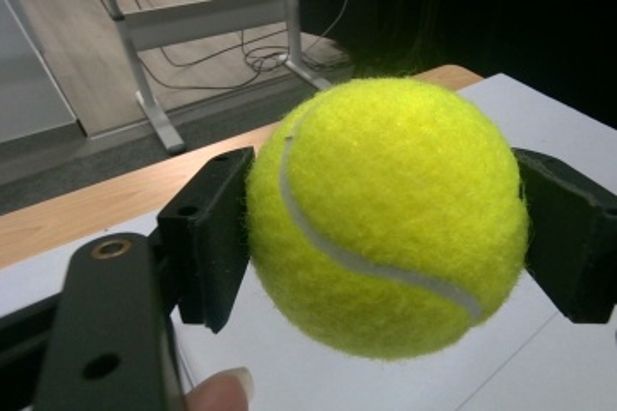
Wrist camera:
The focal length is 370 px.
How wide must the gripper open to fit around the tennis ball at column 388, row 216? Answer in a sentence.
From the image, the width of the tennis ball at column 388, row 216 is estimated at 7.0 cm.
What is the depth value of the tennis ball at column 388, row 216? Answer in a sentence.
The distance between the lens and the tennis ball at column 388, row 216 is 7.8 cm.
